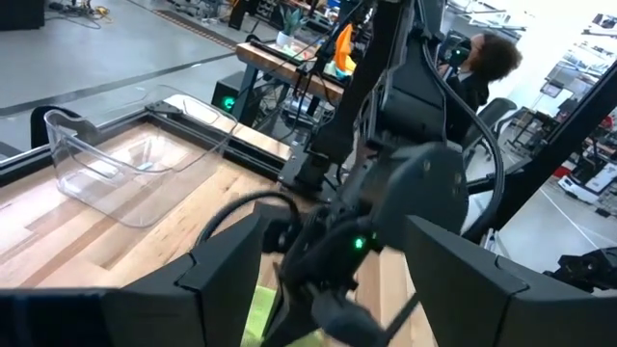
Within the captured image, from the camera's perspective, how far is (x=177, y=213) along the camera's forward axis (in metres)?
0.478

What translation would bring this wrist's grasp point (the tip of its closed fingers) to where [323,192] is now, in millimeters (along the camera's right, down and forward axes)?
(17, 15, 541)

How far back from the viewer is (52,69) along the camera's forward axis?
228.6 centimetres

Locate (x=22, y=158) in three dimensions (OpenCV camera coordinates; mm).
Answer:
(-398, -24, 427)

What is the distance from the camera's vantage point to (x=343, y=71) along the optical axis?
1.725 m

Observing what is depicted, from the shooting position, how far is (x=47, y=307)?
0.034m

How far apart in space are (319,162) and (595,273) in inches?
23.09

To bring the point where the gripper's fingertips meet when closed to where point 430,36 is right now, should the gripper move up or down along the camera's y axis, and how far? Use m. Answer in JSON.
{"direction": "up", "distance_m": 0.145}

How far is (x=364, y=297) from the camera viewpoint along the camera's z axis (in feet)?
1.596

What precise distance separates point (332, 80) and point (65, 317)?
1705mm

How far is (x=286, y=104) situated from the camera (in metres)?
2.754

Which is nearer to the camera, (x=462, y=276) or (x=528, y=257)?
(x=462, y=276)

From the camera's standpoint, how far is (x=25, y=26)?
2.621 meters

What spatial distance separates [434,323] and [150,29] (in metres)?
4.780

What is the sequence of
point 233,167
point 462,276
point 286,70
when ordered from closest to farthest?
1. point 462,276
2. point 233,167
3. point 286,70

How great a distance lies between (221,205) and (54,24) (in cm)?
362.9

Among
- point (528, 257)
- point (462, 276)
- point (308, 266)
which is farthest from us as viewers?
point (528, 257)

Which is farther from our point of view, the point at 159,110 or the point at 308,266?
the point at 159,110

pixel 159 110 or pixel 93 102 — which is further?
pixel 93 102

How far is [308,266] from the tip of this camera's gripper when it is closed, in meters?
0.126

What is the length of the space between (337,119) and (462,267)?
512 millimetres

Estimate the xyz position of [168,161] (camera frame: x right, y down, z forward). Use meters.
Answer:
(-0.262, -0.027, 0.572)

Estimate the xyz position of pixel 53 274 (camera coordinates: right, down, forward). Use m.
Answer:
(-0.279, 0.106, 0.335)

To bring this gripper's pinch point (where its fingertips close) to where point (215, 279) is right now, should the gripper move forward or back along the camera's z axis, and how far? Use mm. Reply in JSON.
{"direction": "back", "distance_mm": 46}

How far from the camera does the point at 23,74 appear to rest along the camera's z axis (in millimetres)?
2106

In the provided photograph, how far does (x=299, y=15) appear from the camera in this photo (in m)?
2.035

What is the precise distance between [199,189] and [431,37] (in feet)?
1.408
